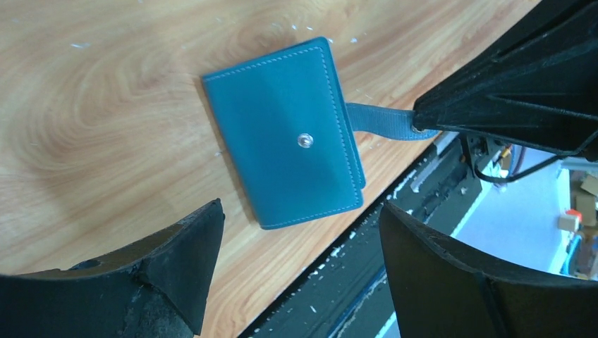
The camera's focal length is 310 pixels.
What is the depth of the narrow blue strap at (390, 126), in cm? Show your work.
True size ≈ 1.7 cm
Edges: (389, 139), (393, 109)
Size in pixels = √((393 - 389)² + (139 - 109)²) = 30 px
Depth = focal length × true size / size in pixels = 310 × 1.7 / 30 = 17.6 cm
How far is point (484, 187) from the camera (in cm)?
43.0
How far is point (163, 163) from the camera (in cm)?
17.3
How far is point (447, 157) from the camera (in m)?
0.365
